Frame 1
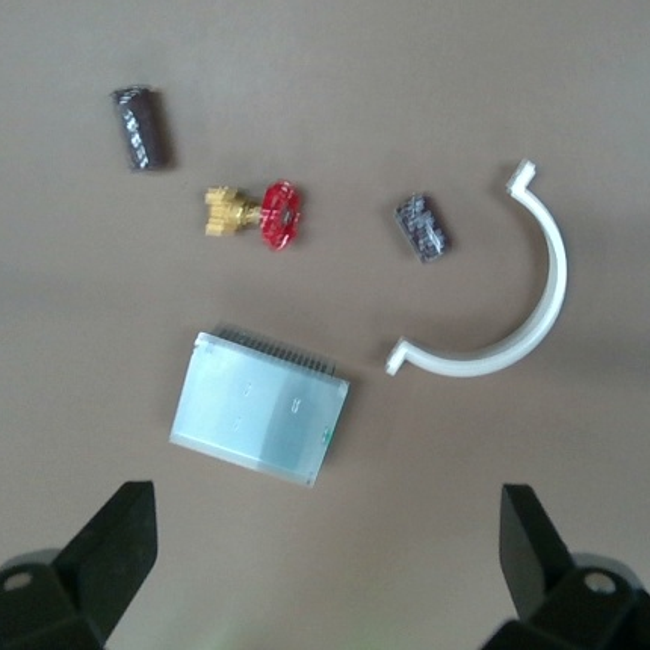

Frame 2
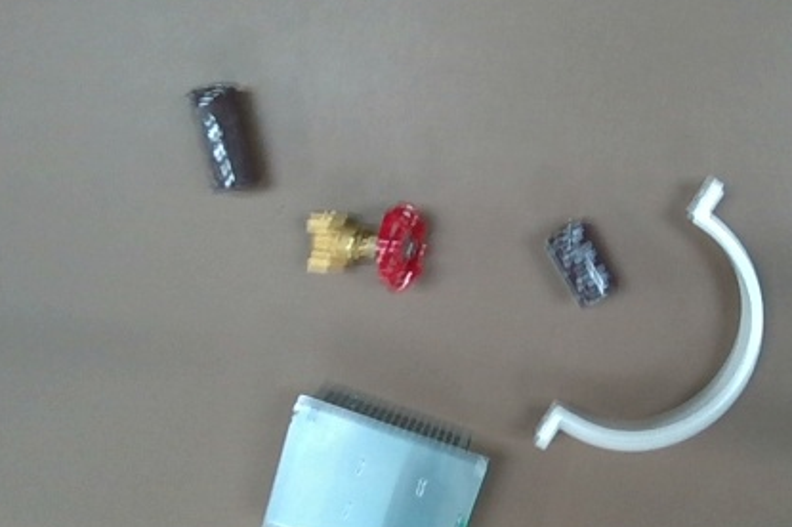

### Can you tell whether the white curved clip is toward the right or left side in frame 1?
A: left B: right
B

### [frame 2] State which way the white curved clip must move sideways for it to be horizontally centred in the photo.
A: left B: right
A

